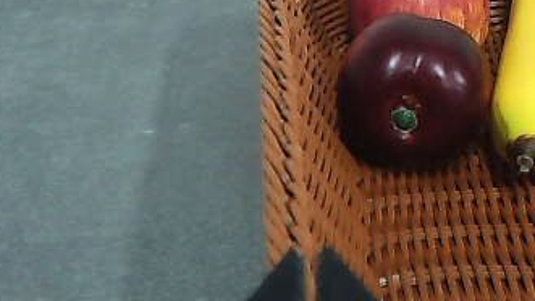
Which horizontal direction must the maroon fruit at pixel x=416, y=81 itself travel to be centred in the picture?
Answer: left
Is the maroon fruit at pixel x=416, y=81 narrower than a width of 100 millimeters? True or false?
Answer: true
